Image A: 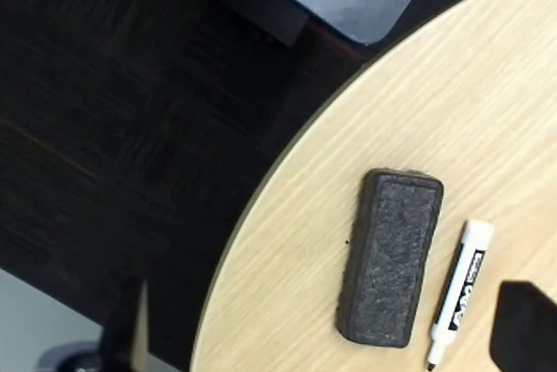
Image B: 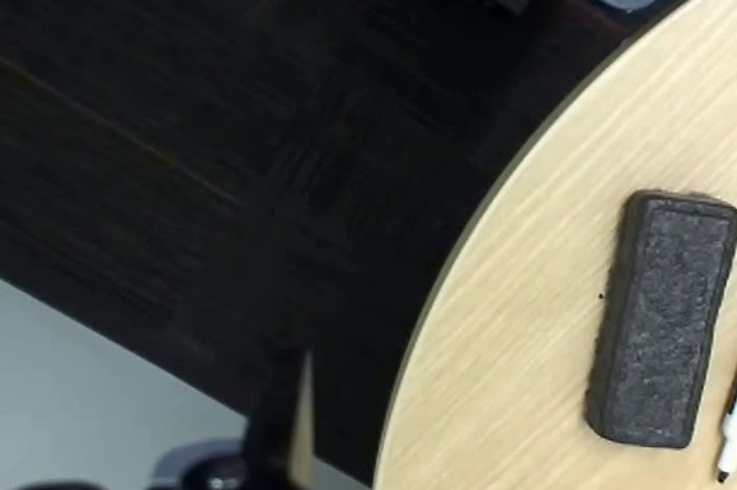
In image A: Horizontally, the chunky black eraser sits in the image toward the right.
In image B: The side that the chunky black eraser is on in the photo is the right.
